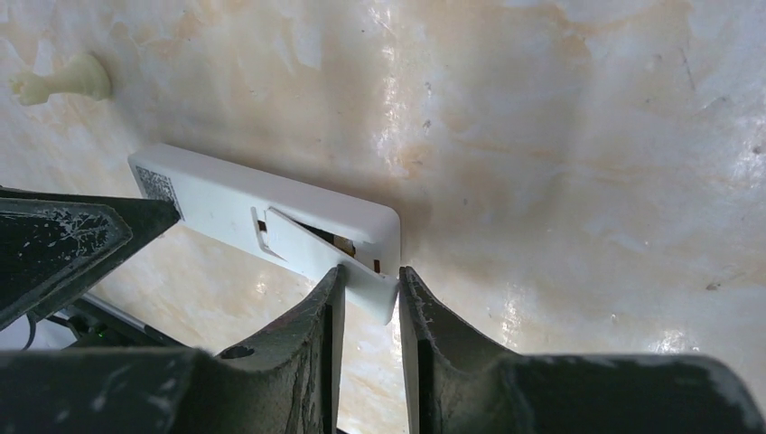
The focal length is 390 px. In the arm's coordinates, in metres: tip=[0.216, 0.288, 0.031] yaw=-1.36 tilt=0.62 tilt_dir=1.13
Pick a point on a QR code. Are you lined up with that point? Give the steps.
QR code: at (158, 185)
Going straight down, the gripper lands at: (372, 273)
Gap right in the image ~ -0.122 m
Gap up in the image ~ 0.010 m
Image right, in the arm's axes = (cos(yaw), sin(yaw)) = (cos(-1.36), sin(-1.36)) = (0.209, -0.978)
Image up, in the arm's axes = (-sin(yaw), cos(yaw)) = (0.978, 0.209)
Move = gap right * image right + gap up * image up = -0.122 * (0.209, -0.978) + 0.010 * (0.978, 0.209) = (-0.016, 0.121) m
Target = tip + move = (0.216, 0.288) + (-0.016, 0.121) = (0.200, 0.409) m
Distance to move = sqrt((-0.016)**2 + 0.121**2) = 0.122 m
Lined up (within 0.02 m)? 0.122 >= 0.02, so no
